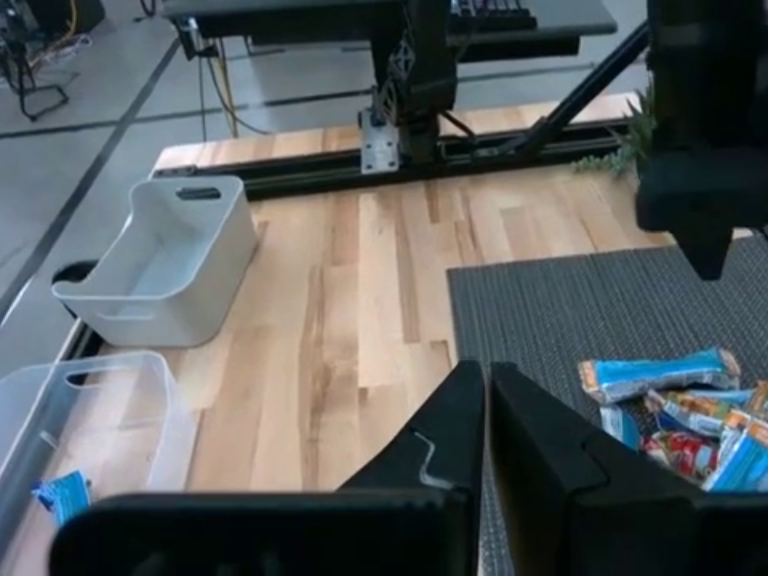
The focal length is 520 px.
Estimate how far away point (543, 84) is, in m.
2.572
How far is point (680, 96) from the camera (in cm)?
27.4
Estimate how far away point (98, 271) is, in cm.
53.8
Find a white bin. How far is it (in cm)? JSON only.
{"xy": [128, 306], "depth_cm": 48.0}
